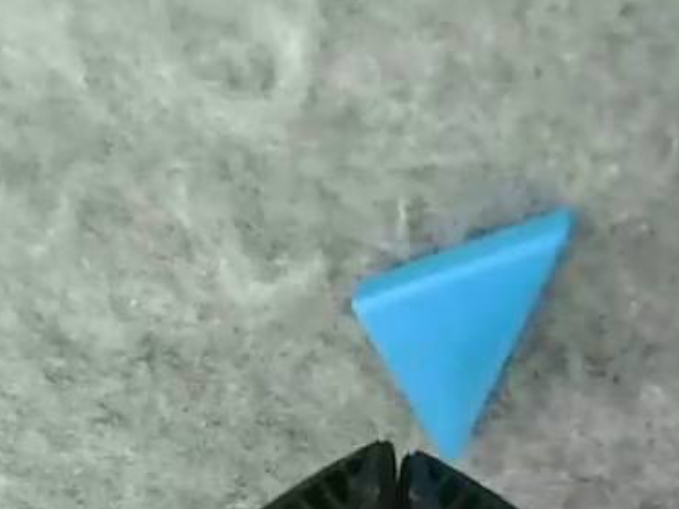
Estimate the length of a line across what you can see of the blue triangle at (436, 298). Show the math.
Actual span ≈ 2.3 cm
Opposite edges: (382, 271), (517, 339)
Apparent span = √((517 - 382)² + (339 - 271)²) = 151 px
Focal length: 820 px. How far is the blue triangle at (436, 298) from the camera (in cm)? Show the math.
Distance = focal length × actual span / apparent span = 820 × 2.3 / 151 = 12.5 cm
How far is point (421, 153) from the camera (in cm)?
12.1
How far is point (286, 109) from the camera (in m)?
0.121
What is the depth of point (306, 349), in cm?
14.4
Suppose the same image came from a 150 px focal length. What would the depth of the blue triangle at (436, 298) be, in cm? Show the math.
Distance = focal length × actual span / apparent span = 150 × 2.3 / 151 = 2.3 cm
